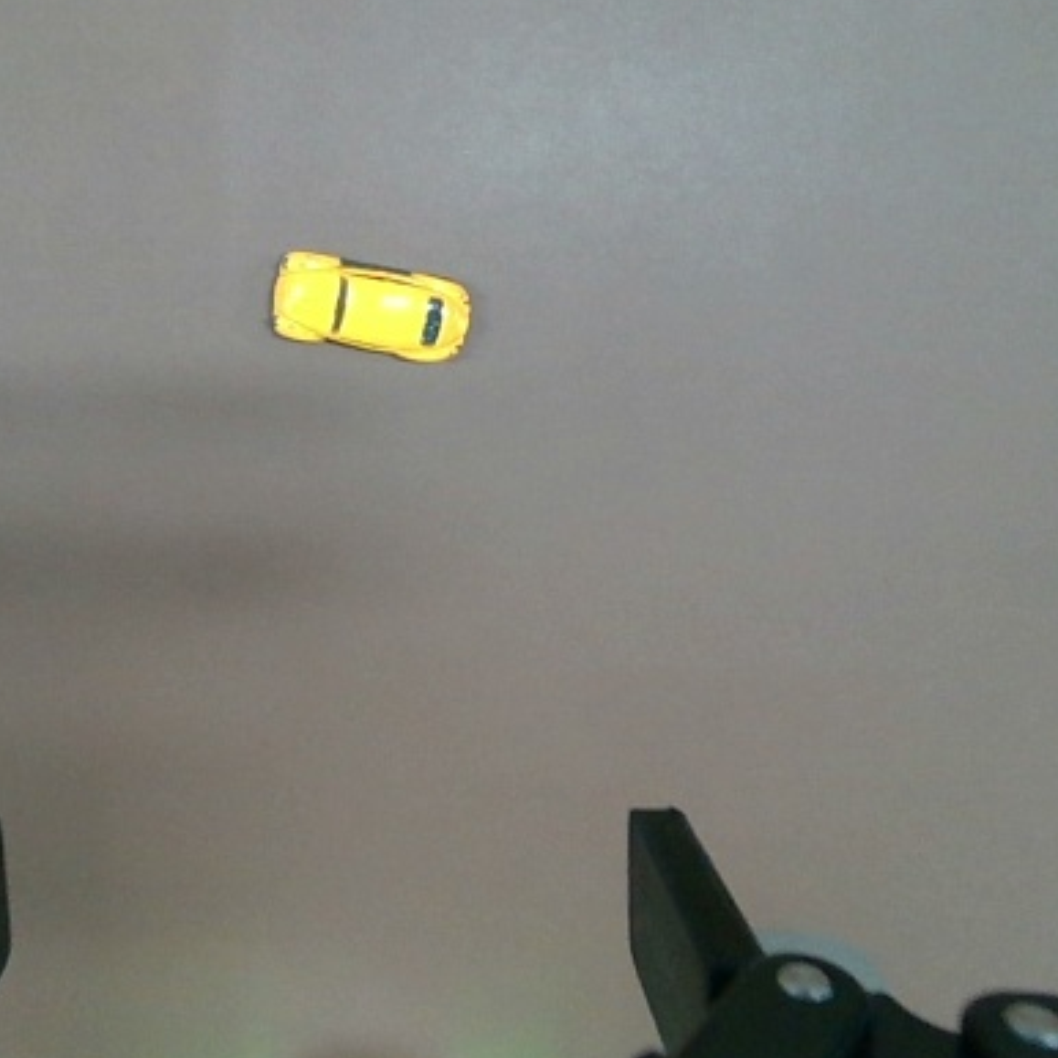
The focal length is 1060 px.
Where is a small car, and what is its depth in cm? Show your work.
Position in the image: (371, 308)
Edges: (271, 290), (471, 326)
Size in the image = sqrt((471 - 271)**2 + (326 - 290)**2) = 203 px
Physical size ~ 11.0 cm
Depth = focal length * physical size / size in the image = 1060 * 11.0 / 203 = 57.4 cm
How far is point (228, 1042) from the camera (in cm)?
68.0
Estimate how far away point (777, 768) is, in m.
0.640
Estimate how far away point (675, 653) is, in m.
0.626
